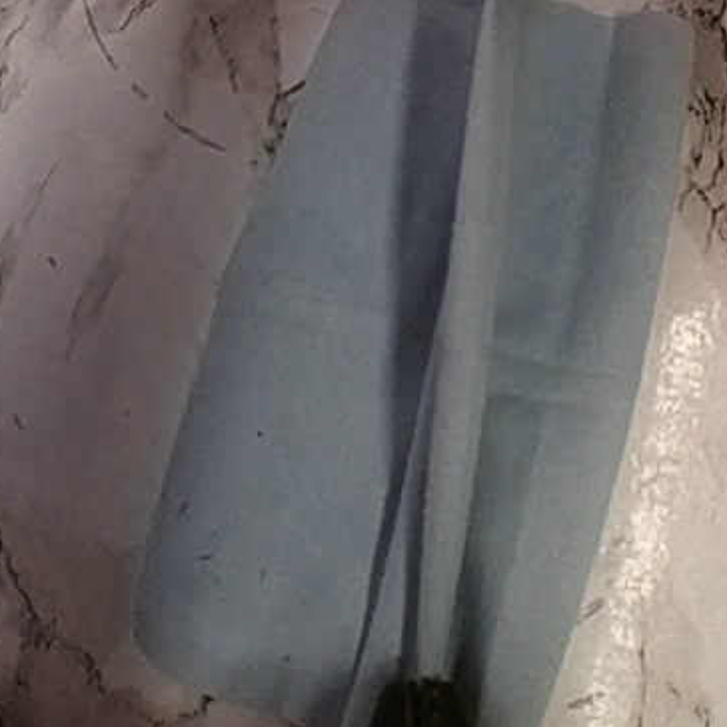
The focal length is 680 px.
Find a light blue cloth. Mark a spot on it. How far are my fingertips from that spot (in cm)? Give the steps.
Where the fingertips would meet: pixel (420, 715), depth ~ 9.3 cm
Light blue cloth: pixel (364, 372), depth ~ 10.4 cm
Forward = object depth - fingertip depth = 10.4 - 9.3 = 1.1 cm
Right of the fingertips ~ -0.9 cm
Down from the fingertips ~ -5.2 cm
Total distance = sqrt(forward**2 + right**2 + down**2) = sqrt(1.1**2 + (-0.9)**2 + (-5.2)**2) = 5.4 cm
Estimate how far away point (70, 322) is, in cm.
10.5
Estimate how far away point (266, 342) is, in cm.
10.5
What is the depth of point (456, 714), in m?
0.082
